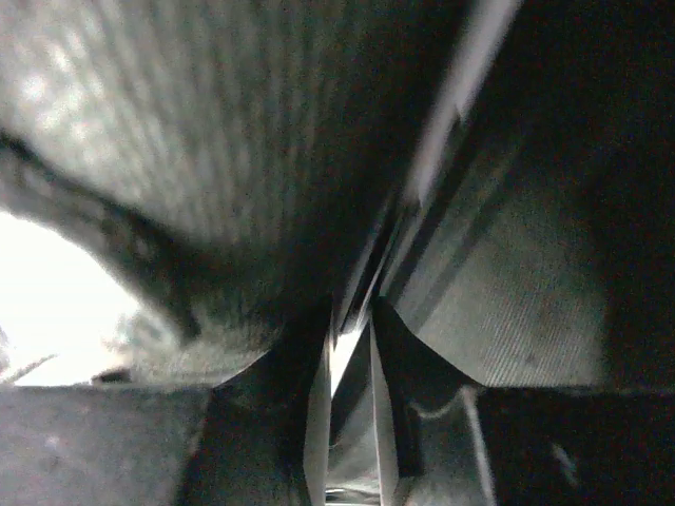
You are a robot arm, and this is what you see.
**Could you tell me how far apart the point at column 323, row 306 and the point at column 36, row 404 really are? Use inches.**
~3.9 inches.

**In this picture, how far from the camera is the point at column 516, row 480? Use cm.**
~3.0 centimeters.

